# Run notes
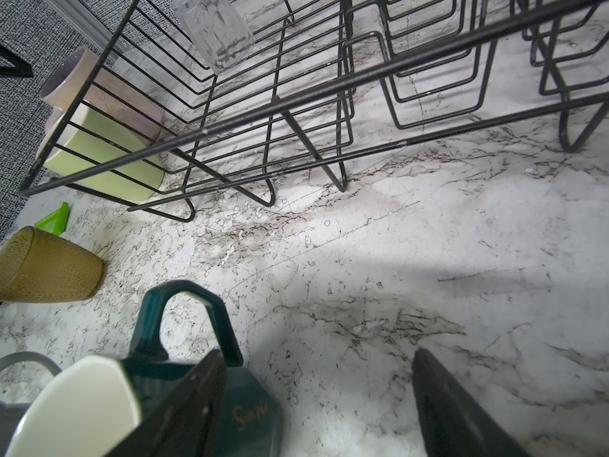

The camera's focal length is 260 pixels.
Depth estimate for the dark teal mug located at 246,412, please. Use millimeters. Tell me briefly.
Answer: 137 mm.
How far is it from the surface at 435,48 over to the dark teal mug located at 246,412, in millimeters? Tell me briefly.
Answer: roughly 174 mm
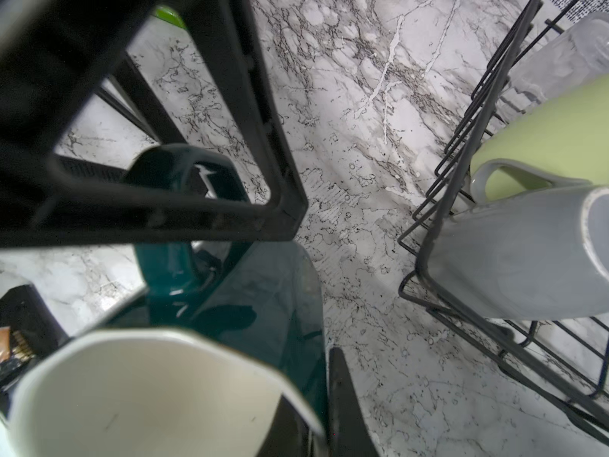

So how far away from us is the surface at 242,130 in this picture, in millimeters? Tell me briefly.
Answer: It's 75 mm away.
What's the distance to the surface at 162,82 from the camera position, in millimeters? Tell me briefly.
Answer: Roughly 235 mm from the viewpoint.
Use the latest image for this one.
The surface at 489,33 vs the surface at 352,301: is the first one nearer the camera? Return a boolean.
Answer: false
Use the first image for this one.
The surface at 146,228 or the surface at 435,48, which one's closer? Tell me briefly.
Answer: The surface at 435,48 is nearer.
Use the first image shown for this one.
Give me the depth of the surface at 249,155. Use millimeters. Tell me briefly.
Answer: Around 297 mm.
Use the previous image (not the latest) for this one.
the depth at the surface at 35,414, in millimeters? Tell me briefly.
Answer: Roughly 117 mm from the viewpoint.
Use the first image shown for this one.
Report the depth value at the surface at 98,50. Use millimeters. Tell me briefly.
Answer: Approximately 720 mm.
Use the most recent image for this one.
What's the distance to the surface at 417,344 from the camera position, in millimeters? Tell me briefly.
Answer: It's roughly 220 mm from the lens.
